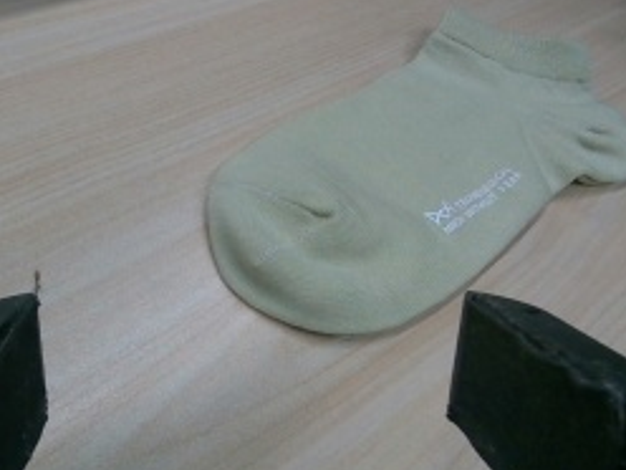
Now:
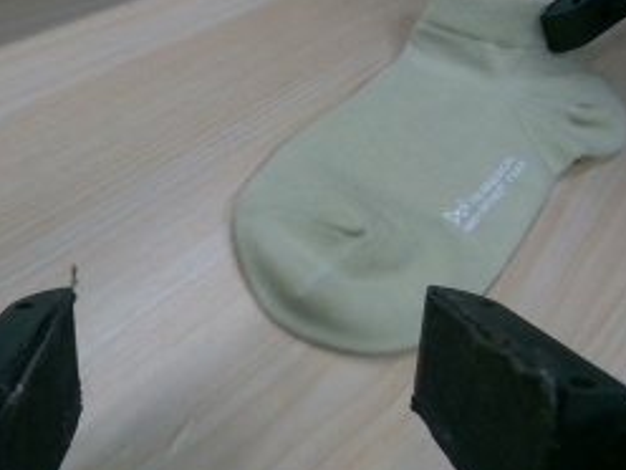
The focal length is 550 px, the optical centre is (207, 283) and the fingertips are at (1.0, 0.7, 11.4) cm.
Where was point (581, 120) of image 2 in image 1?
[590, 143]
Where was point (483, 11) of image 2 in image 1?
[494, 36]
